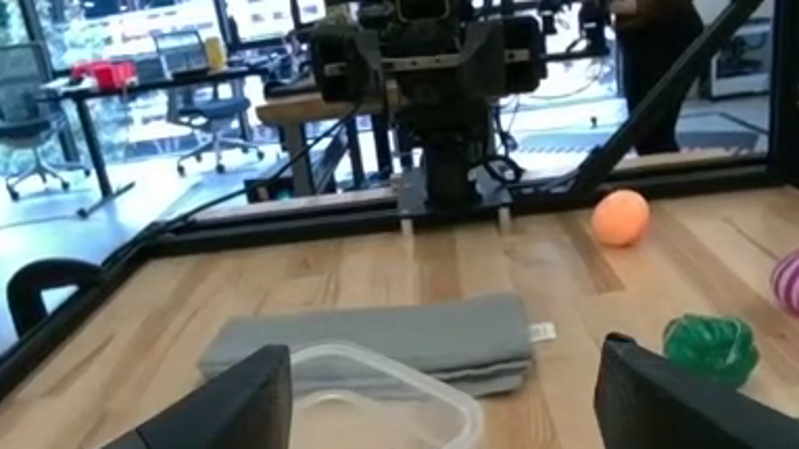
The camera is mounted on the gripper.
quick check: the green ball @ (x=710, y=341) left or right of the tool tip Right for the green ball @ (x=710, y=341).
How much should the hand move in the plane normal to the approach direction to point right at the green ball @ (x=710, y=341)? It's 184 millimetres to the right and 127 millimetres down in the gripper's frame.
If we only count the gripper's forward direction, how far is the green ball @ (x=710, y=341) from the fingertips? 258 millimetres ahead.
